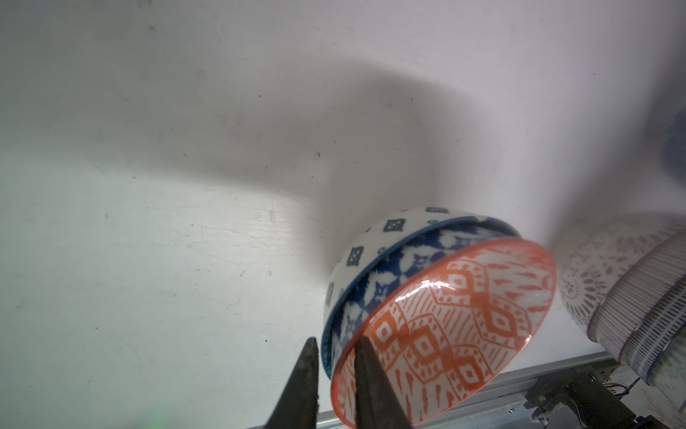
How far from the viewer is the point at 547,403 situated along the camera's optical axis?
0.394 meters

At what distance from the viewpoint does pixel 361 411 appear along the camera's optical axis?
69mm

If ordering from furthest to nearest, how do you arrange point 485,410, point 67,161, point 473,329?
point 485,410 → point 473,329 → point 67,161

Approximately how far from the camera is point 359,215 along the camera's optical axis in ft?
0.495

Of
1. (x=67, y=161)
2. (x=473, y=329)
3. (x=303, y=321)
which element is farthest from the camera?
(x=303, y=321)

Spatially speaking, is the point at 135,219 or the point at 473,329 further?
the point at 473,329

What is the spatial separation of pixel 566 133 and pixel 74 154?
279mm

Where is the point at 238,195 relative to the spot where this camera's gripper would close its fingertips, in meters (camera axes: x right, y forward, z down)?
(-0.053, 0.031, -0.059)

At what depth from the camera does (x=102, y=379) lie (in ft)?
0.505

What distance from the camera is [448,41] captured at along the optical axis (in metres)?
0.119

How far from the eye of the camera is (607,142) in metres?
0.182

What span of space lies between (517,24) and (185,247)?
208mm

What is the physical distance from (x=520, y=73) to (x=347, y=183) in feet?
0.378

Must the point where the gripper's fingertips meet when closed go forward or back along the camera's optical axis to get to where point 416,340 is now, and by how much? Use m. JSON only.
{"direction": "forward", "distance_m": 0.065}

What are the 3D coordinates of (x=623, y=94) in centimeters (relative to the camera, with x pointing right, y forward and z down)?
(19.7, 16.6, -7.6)

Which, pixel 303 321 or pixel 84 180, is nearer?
pixel 84 180

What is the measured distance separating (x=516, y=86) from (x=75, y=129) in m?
0.219

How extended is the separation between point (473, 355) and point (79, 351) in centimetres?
23.7

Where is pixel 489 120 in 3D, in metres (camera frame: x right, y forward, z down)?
(0.091, 0.145, -0.052)

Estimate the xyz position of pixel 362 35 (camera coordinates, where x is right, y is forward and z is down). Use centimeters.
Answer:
(1.1, 10.9, -7.5)

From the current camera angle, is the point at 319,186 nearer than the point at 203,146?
No

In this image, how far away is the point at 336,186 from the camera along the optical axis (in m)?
0.138

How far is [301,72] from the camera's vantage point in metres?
0.110

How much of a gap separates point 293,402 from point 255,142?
0.100 m

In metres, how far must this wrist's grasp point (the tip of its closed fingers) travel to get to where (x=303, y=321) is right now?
0.093

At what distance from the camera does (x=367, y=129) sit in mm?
129

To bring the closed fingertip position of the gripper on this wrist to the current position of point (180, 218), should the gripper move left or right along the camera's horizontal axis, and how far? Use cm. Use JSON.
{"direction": "left", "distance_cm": 8.2}
